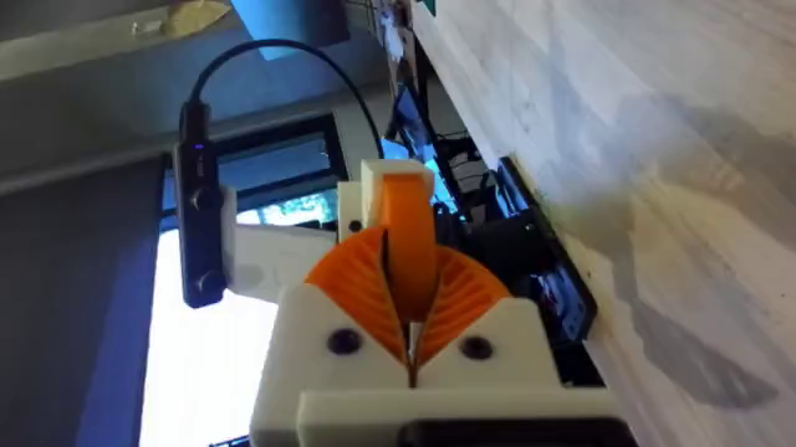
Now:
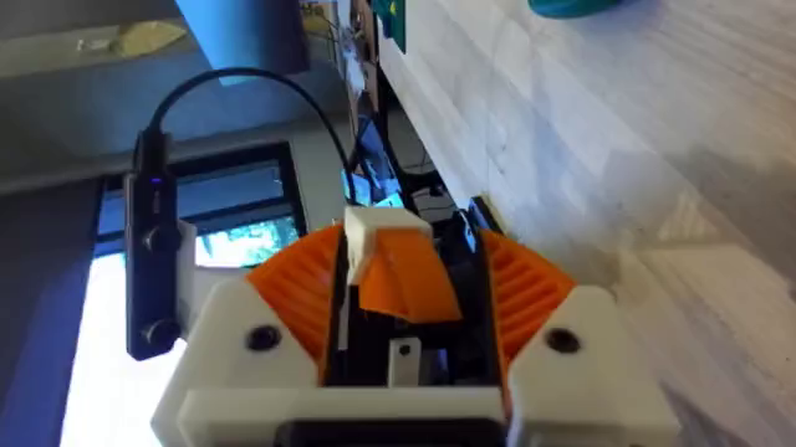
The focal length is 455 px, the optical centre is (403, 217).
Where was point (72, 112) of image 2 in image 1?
[132, 95]
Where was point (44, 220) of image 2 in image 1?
[115, 197]
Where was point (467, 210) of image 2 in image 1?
[496, 171]
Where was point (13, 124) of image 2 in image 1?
[81, 109]
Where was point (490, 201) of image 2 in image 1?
[517, 161]
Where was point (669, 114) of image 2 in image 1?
[672, 59]
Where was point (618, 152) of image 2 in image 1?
[628, 101]
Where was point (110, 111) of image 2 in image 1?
[165, 91]
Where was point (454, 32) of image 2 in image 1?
out of view
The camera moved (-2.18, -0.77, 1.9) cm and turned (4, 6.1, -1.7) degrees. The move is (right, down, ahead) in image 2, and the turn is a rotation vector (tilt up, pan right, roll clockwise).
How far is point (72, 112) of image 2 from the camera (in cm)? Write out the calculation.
In image 1: (132, 95)
Lens distortion: small
Corrected for the turn = (132, 95) rotated by (-4, -6.1, 1.7) degrees = (71, 112)
Disparity in x = 71 - 72 = -1 px, too small to triangulate
Depth ≈ 293.1 cm
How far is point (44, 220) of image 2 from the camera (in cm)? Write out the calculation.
In image 1: (115, 197)
Lens distortion: small
Corrected for the turn = (115, 197) rotated by (-4, -6.1, 1.7) degrees = (43, 219)
Disparity in x = 43 - 44 = -1 px, too small to triangulate
Depth ≈ 290.2 cm
